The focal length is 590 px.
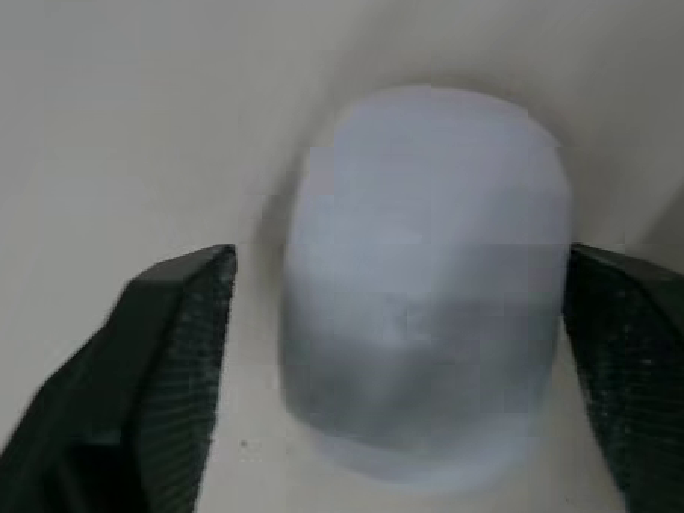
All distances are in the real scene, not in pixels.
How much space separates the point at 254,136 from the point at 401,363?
5.0cm

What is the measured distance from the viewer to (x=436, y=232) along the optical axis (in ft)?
0.25

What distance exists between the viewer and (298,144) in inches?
4.17

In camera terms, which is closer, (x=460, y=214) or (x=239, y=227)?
(x=460, y=214)

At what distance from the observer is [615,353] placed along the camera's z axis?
80 mm

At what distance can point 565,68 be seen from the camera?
9.5cm

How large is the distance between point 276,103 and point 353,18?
0.02 metres

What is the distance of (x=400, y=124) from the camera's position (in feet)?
0.28

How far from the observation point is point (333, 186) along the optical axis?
0.08 meters

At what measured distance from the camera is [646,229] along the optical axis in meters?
0.09

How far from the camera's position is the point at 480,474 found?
0.09 metres

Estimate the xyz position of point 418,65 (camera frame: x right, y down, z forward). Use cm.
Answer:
(1.3, -3.3, 10.0)

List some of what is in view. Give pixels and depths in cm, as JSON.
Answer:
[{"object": "white rounded lid", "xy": [425, 327], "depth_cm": 8.0}]

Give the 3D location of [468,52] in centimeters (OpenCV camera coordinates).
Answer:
(2.1, -3.5, 9.9)

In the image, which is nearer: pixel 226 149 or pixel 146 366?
pixel 146 366

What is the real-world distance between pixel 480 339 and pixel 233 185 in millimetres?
54

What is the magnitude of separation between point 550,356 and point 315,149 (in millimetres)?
46
